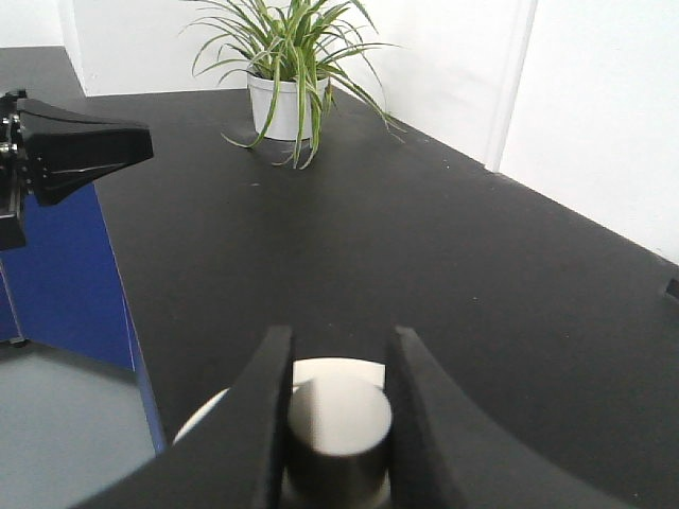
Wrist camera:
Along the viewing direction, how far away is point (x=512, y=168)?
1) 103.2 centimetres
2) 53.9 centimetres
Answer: 1
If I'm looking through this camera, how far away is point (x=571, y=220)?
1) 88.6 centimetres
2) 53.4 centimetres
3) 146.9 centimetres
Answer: 1
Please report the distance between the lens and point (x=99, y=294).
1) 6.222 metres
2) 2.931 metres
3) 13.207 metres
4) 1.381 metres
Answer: 4
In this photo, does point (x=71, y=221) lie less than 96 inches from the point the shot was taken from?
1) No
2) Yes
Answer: 2
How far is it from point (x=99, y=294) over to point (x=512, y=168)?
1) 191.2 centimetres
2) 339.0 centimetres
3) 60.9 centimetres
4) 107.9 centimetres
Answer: 4
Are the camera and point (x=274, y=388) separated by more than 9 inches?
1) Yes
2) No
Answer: 2
